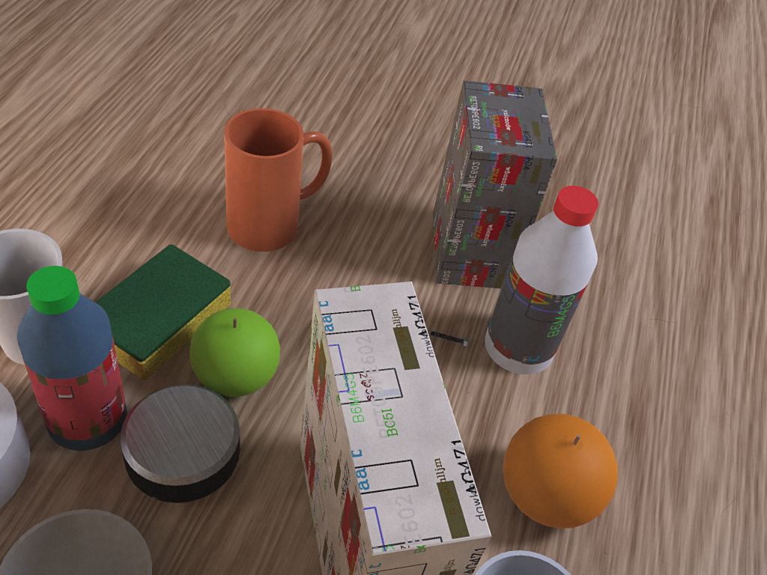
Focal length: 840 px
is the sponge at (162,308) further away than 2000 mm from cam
Nope
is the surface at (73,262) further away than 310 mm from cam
Yep
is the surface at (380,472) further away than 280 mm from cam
Yep
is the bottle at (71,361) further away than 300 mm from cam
Yep
